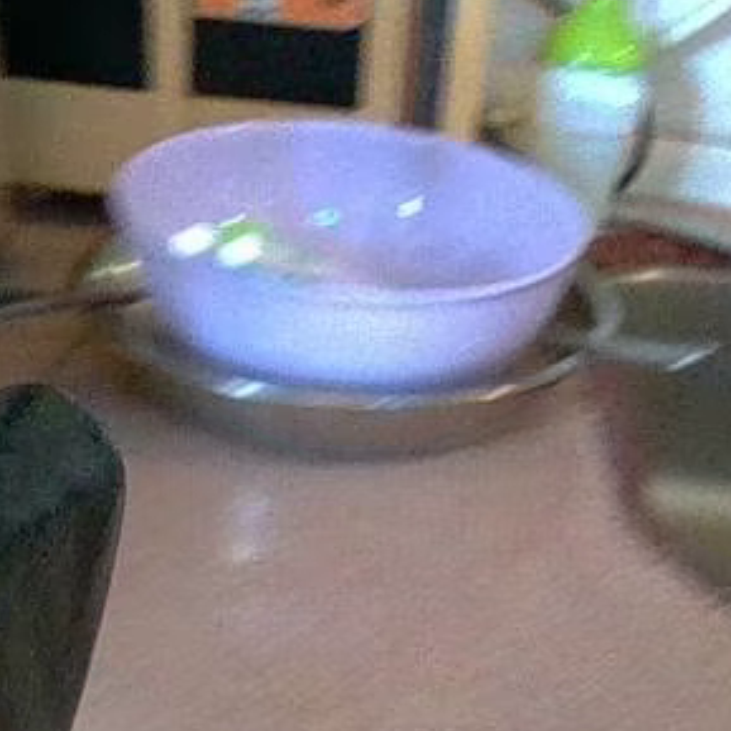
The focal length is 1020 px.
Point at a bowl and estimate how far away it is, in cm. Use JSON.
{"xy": [347, 249], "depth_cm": 34.7}
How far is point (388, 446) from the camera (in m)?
0.293
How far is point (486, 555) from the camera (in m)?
0.268
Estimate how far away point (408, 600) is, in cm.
24.9
